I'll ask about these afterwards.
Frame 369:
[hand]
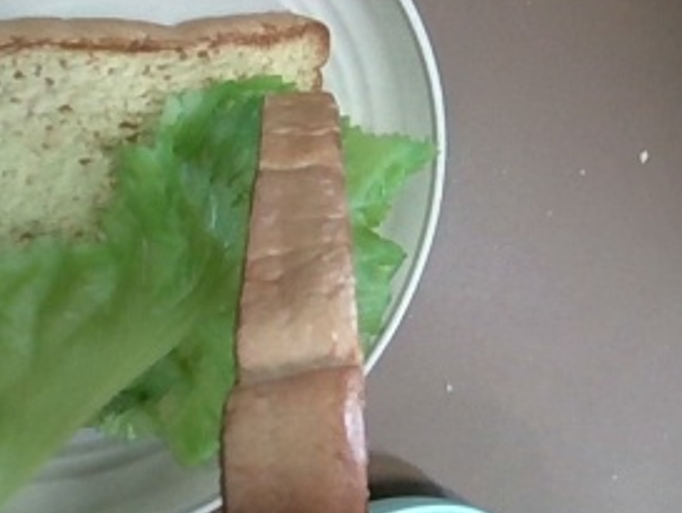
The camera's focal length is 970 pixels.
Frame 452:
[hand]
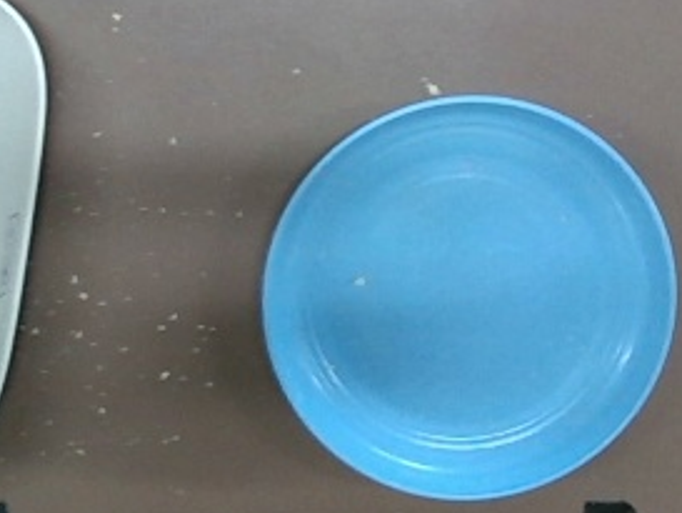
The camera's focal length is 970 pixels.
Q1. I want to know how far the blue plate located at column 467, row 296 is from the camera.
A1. Roughly 19.1 in from the viewpoint.

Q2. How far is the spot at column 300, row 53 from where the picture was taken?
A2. About 18.2 in from the camera.

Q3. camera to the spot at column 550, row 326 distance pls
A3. I'd say 19.2 in.

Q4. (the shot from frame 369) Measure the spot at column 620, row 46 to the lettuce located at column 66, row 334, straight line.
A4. My estimate is 9.5 in.

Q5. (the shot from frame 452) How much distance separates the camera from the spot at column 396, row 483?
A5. Depth: 19.2 in.

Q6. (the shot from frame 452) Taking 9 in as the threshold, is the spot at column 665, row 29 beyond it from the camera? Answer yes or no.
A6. Yes

